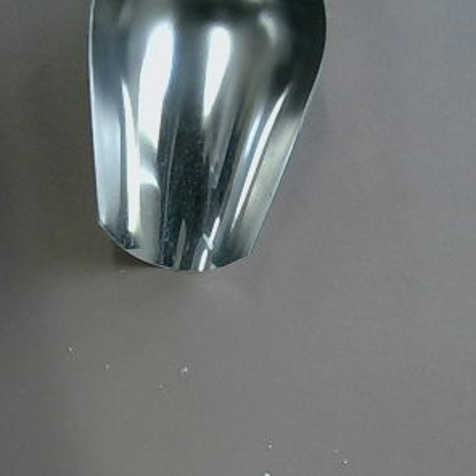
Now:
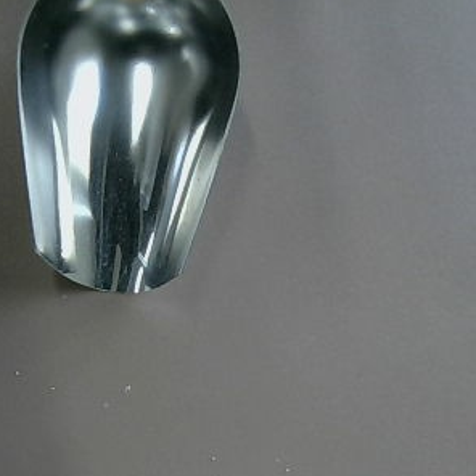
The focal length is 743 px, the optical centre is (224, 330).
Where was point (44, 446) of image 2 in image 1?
[95, 425]
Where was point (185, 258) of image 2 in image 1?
[254, 238]
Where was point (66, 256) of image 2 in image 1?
[131, 230]
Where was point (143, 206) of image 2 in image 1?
[212, 180]
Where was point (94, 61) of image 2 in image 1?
[168, 24]
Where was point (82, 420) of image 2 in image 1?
[136, 401]
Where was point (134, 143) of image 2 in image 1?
[206, 114]
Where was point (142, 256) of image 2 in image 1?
[207, 233]
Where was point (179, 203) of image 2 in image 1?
[251, 179]
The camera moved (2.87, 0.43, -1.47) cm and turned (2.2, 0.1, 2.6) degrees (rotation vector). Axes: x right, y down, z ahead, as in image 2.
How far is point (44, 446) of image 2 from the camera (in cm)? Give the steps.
In image 1: (95, 425)
Lens distortion: small
With the camera's turn undone = (95, 425) rotated by (-2.2, -0.1, -2.6) degrees = (98, 460)
Disparity in x = 98 − 44 = 54 px
Pixels from centre = 98 − 224 = -126 px
Depth = (focal length × move right − pixels from centre × move ahead) / disparity = (743 × 2.87 − (-126) × (-1.47)) / 54 = (2132.41 − 185.22) / 54 = 1947.19 / 54 = 36.1 cm
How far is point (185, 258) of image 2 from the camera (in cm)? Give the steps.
In image 1: (254, 238)
Lens distortion: small
With the camera's turn undone = (254, 238) rotated by (-2.2, -0.1, -2.6) degrees = (249, 266)
Disparity in x = 249 − 185 = 64 px
Pixels from centre = 249 − 224 = 25 px
Depth = (focal length × move right − pixels from centre × move ahead) / disparity = (743 × 2.87 − 25 × (-1.47)) / 64 = (2132.41 − (-36.75)) / 64 = 2169.16 / 64 = 33.9 cm
